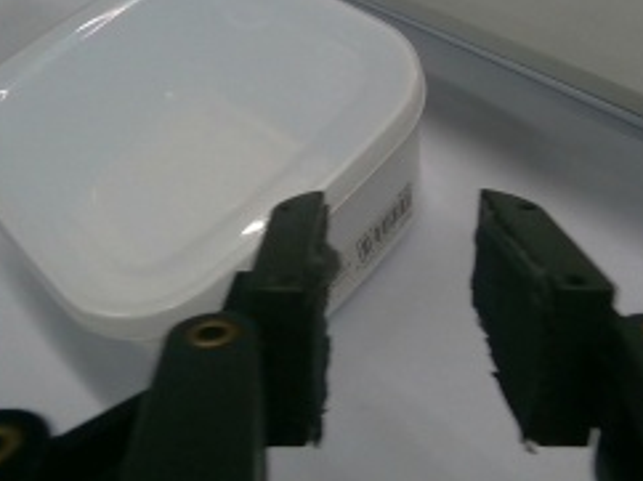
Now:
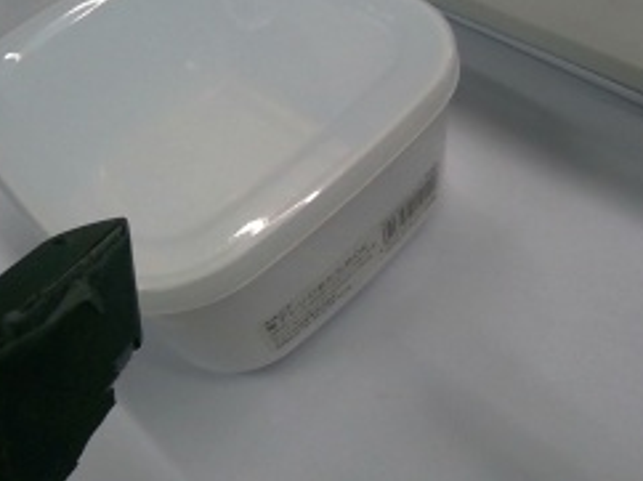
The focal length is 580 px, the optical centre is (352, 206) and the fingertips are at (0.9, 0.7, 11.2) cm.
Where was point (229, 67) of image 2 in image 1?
[209, 96]
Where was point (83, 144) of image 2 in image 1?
[69, 176]
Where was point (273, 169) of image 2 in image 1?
[255, 190]
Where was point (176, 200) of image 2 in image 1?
[165, 223]
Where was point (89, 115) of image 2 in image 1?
[74, 148]
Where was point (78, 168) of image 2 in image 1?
[66, 193]
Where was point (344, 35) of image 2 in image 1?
[317, 62]
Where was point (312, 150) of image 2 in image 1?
[294, 166]
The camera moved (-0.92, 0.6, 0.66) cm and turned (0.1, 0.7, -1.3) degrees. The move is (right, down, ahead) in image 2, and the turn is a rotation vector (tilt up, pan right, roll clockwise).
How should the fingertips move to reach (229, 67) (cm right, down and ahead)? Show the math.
Match in image 1: (209, 96)
Lens distortion: small
Corrected for the turn = (209, 96) rotated by (-0.1, -0.7, 1.3) degrees = (204, 93)
Disparity in y = 93 − 67 = 26 px
Pixels from centre = 93 − 206 = -113 px
Depth = (focal length × move down − pixels from centre × move ahead) ÷ disparity = (580 × 0.6 − (-113) × 0.66) ÷ 26 = (348 − (-74.58)) ÷ 26 = 422.58 ÷ 26 = 16.3 cm
Right of the camera = (x − centre x) × depth ÷ focal length = (229 − 352) × 16.3 ÷ 580 = -3.5 cm
Down from the camera = (y − centre y) × depth ÷ focal length = (67 − 206) × 16.3 ÷ 580 = -3.9 cm
From the fingertips = (right, down, depth) − fingertips = (-3.5, -3.9, 16.3) − (0.9, 0.7, 11.2) = (-4.4, -4.6, 5.1) cm
Would closing now pinch that exact spot? no
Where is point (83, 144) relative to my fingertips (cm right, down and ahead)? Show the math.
Match in image 1: (69, 176)
Lens distortion: small
Corrected for the turn = (69, 176) rotated by (-0.1, -0.7, 1.3) degrees = (61, 170)
Disparity in y = 170 − 144 = 26 px
Pixels from centre = 170 − 206 = -36 px
Depth = (focal length × move down − pixels from centre × move ahead) ÷ disparity = (580 × 0.6 − (-36) × 0.66) ÷ 26 = (348 − (-23.76)) ÷ 26 = 371.76 ÷ 26 = 14.3 cm
Right of the camera = (x − centre x) × depth ÷ focal length = (83 − 352) × 14.3 ÷ 580 = -6.6 cm
Down from the camera = (y − centre y) × depth ÷ focal length = (144 − 206) × 14.3 ÷ 580 = -1.5 cm
From the fingertips = (right, down, depth) − fingertips = (-6.6, -1.5, 14.3) − (0.9, 0.7, 11.2) = (-7.5, -2.2, 3.1) cm
Would closing now pinch that exact spot? no
